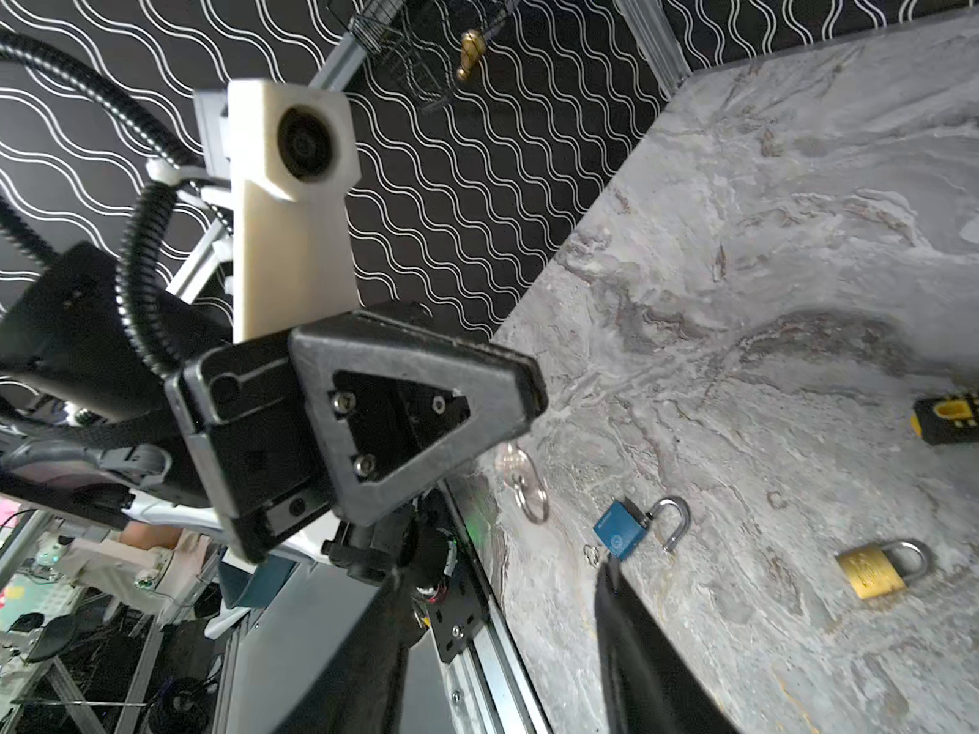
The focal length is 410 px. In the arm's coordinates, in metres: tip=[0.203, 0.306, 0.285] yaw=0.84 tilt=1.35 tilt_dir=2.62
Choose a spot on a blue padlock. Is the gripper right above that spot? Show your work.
Blue padlock: pixel (618, 537)
Spot straight below the gripper: (809, 719)
Offset right in the image ≈ -0.089 m
Offset up in the image ≈ 0.120 m
Image right, in the arm's axes = (cos(yaw), sin(yaw)) = (cos(0.84), sin(0.84)) = (0.667, 0.745)
Image up, in the arm's axes = (-sin(yaw), cos(yaw)) = (-0.745, 0.667)
Move = offset right × image right + offset up × image up = -0.089 × (0.667, 0.745) + 0.120 × (-0.745, 0.667) = (-0.149, 0.014) m
Goal = tip + move = (0.203, 0.306) + (-0.149, 0.014) = (0.054, 0.320) m
Distance to move = √((-0.149)² + 0.014²) = 0.150 m
Lined up (within 0.02 m)? 0.150 ≥ 0.02, so no
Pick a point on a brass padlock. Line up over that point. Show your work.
Brass padlock: pixel (874, 572)
Spot straight below the gripper: (809, 719)
Offset right in the image ≈ 0.066 m
Offset up in the image ≈ 0.057 m
Image right, in the arm's axes = (cos(yaw), sin(yaw)) = (cos(0.84), sin(0.84)) = (0.667, 0.745)
Image up, in the arm's axes = (-sin(yaw), cos(yaw)) = (-0.745, 0.667)
Move = offset right × image right + offset up × image up = 0.066 × (0.667, 0.745) + 0.057 × (-0.745, 0.667) = (0.002, 0.087) m
Goal = tip + move = (0.203, 0.306) + (0.002, 0.087) = (0.205, 0.393) m
Distance to move = √(0.002² + 0.087²) = 0.087 m
Already lined up (within 0.02 m)? 0.087 ≥ 0.02, so no
